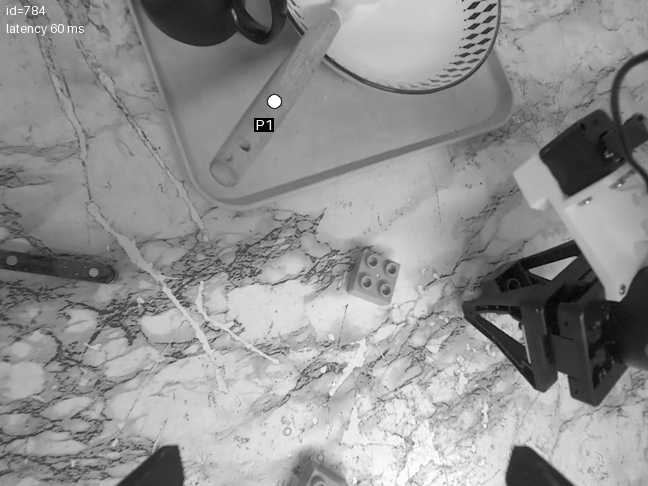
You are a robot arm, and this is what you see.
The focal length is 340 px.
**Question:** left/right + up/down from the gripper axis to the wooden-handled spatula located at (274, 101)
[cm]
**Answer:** 3.2 centimetres to the left, 8.3 centimetres up.

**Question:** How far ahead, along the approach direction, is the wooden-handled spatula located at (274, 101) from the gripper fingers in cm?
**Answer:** About 12.5 centimetres.

